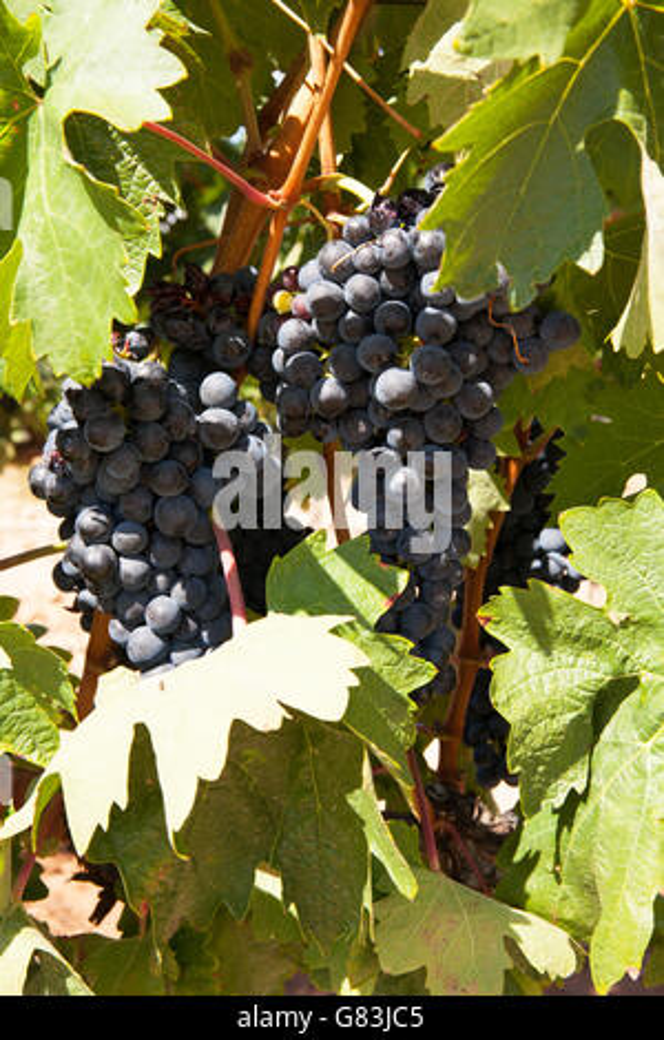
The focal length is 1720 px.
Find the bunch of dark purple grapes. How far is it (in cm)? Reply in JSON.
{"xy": [403, 383], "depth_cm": 64.5}
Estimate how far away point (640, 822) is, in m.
0.644
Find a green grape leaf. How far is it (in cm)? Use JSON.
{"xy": [69, 255], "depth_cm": 61.6}
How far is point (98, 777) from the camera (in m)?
0.592
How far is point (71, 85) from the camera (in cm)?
60.9
